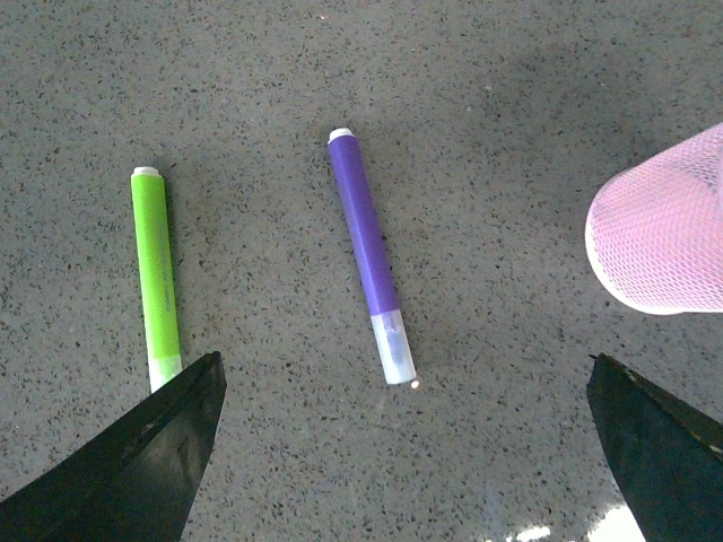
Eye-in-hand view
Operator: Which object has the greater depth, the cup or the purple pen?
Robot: the purple pen
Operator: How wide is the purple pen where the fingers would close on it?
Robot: approximately 1.5 centimetres
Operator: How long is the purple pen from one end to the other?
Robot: approximately 13.2 centimetres
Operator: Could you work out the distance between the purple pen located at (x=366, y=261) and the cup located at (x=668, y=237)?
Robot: approximately 12.9 centimetres
